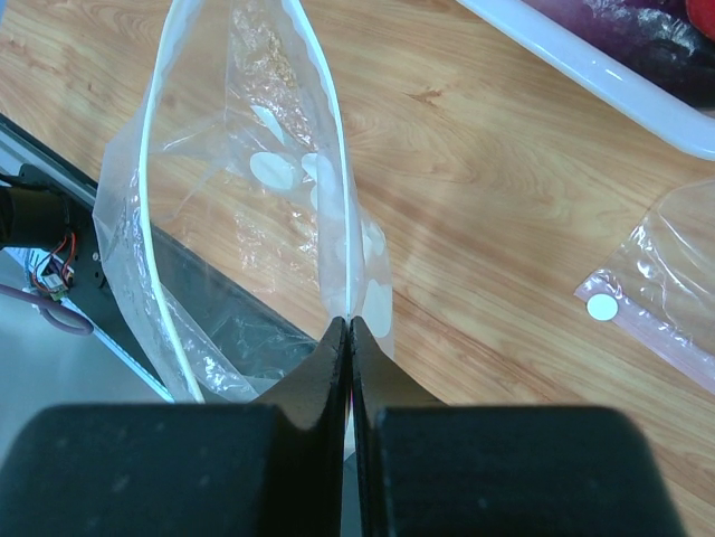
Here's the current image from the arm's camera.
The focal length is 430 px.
Looking at pixel [497, 24] and pixel [448, 426], what sits nearer the lens is pixel [448, 426].
Pixel [498, 288] appears at a camera distance of eleven inches.
The z-distance from the camera to pixel [626, 201] is ten inches.
A straight line from pixel [393, 350] to pixel [626, 201] would be seven inches long.
